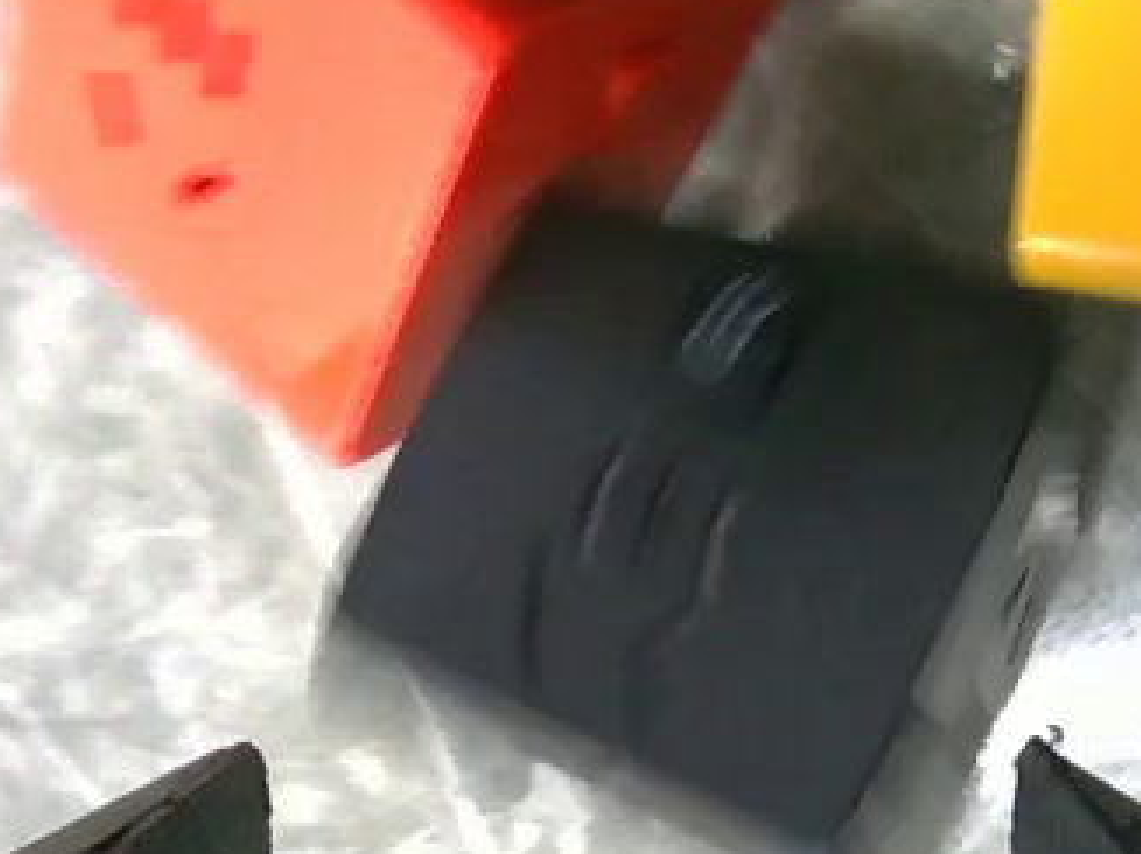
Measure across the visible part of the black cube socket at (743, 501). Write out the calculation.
True span ≈ 5.4 cm
Endpoints: (616, 757), (865, 259)
Apparent span = sqrt((865 - 616)^2 + (757 - 259)^2) = 557 px
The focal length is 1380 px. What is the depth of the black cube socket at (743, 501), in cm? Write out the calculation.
Depth = focal length * true span / apparent span = 1380 * 5.4 / 557 = 13.4 cm
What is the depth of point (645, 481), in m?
0.136
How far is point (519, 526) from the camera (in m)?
0.140
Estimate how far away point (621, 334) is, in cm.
13.6
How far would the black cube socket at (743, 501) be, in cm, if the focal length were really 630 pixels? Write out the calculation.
Depth = focal length * true span / apparent span = 630 * 5.4 / 557 = 6.1 cm
